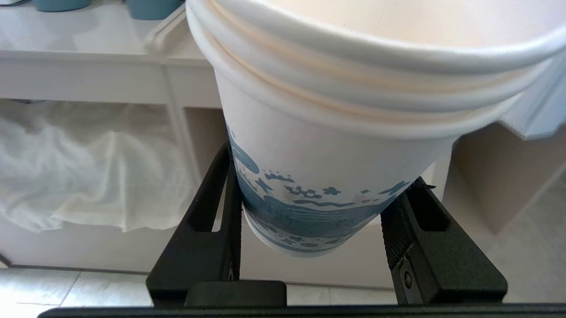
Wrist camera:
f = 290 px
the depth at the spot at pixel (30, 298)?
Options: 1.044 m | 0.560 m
1.044 m
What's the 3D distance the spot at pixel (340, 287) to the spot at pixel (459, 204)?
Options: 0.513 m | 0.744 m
0.513 m
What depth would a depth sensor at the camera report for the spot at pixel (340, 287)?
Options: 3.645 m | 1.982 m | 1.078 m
1.078 m
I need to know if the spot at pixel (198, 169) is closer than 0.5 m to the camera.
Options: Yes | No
No
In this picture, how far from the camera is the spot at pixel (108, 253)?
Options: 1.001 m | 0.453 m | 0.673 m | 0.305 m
1.001 m
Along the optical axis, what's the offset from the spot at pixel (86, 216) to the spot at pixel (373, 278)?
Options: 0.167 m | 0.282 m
0.167 m
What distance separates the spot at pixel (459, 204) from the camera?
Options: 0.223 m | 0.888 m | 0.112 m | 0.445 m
0.888 m
